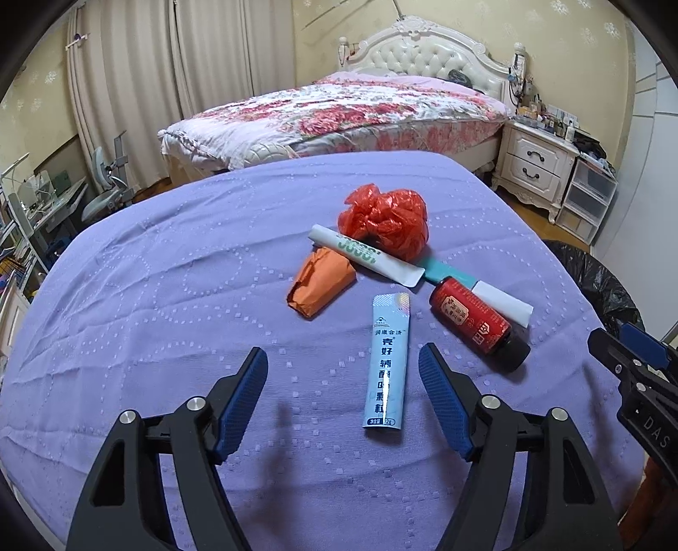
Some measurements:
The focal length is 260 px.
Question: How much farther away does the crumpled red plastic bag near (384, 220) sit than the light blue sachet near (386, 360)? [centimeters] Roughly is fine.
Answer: 5 cm behind.

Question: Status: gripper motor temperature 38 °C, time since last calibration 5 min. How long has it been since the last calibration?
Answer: 5 min

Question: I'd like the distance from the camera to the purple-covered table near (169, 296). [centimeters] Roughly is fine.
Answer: About 19 cm.

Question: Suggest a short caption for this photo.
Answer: Small items on a purple cloth

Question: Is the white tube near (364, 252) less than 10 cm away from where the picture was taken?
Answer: No.

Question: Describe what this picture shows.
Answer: Black and blue gripper fingers reach over a purple-covered surface holding several small items, with a bedroom behind it.

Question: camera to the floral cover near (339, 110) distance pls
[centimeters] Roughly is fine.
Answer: The depth is 63 cm.

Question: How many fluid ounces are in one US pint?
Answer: There are 16 US fluid ounces in one US pint.

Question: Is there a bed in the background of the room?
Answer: Yes, there is a bed in the background.

